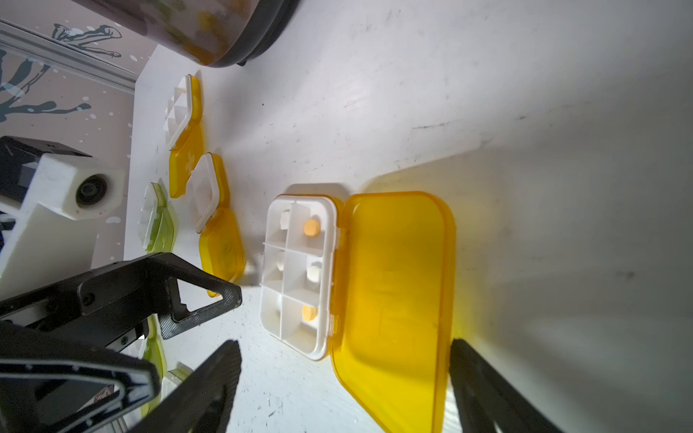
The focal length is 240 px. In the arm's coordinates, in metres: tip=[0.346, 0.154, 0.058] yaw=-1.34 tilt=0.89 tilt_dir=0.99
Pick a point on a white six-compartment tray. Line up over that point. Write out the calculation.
White six-compartment tray: at (296, 269)
Spot straight below the gripper: (394, 329)
Offset right in the image ≈ -0.067 m
Offset up in the image ≈ 0.025 m
Image right, in the arm's axes = (cos(yaw), sin(yaw)) = (cos(-1.34), sin(-1.34)) = (0.229, -0.973)
Image up, in the arm's axes = (-sin(yaw), cos(yaw)) = (0.973, 0.229)
Move = offset right * image right + offset up * image up = -0.067 * (0.229, -0.973) + 0.025 * (0.973, 0.229) = (0.009, 0.071) m
New position = tip + move = (0.346, 0.154) + (0.009, 0.071) = (0.355, 0.225) m
Distance to move = sqrt(0.009^2 + 0.071^2) = 0.072 m
Already lined up (within 0.02 m)? 0.072 >= 0.02, so no
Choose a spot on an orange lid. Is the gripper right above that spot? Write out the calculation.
Orange lid: at (393, 281)
Spot straight below the gripper: (394, 329)
Offset right in the image ≈ 0.001 m
Offset up in the image ≈ 0.022 m
Image right, in the arm's axes = (cos(yaw), sin(yaw)) = (cos(-1.34), sin(-1.34)) = (0.229, -0.973)
Image up, in the arm's axes = (-sin(yaw), cos(yaw)) = (0.973, 0.229)
Move = offset right * image right + offset up * image up = 0.001 * (0.229, -0.973) + 0.022 * (0.973, 0.229) = (0.022, 0.004) m
New position = tip + move = (0.346, 0.154) + (0.022, 0.004) = (0.368, 0.158) m
Distance to move = sqrt(0.022^2 + 0.004^2) = 0.022 m
Lined up (within 0.02 m)? 0.022 >= 0.02, so no
